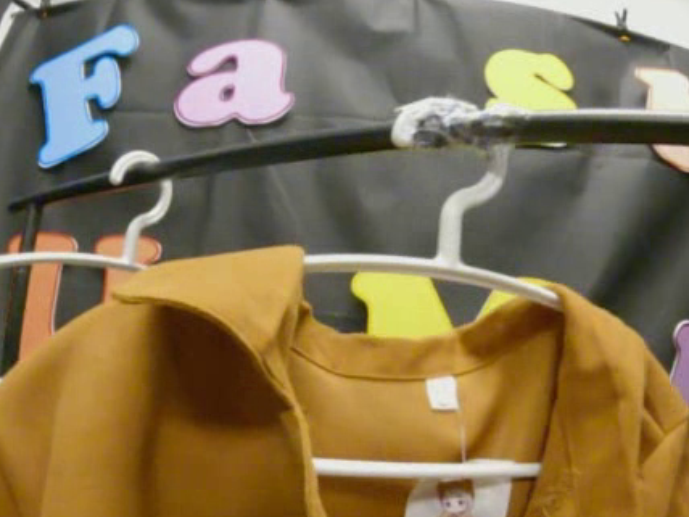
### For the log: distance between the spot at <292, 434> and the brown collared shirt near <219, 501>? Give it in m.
That's roughly 0.043 meters.

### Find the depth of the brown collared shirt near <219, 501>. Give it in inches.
I'd estimate 6.6 inches.

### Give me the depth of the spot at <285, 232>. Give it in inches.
Close to 31.6 inches.

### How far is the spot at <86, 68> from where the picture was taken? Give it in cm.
The camera is 90.1 centimeters from the spot at <86, 68>.

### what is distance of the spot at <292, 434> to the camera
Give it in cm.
About 16.9 centimeters from the camera.

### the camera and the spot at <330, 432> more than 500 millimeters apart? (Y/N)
N

